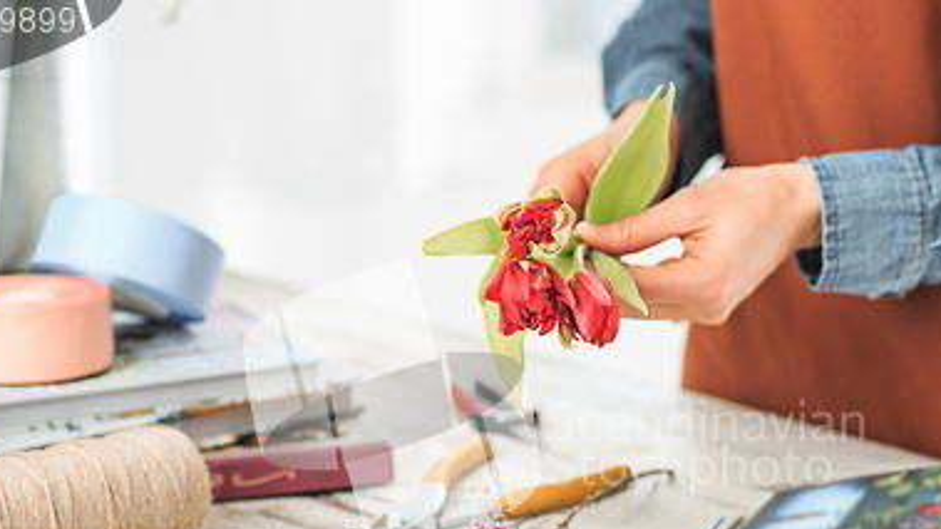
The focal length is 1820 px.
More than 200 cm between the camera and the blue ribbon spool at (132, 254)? no
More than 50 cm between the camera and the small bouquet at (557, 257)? yes
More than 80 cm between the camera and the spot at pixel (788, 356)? yes
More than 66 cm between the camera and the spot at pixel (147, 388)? yes
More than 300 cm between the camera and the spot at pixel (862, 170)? no
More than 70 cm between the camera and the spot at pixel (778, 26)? yes
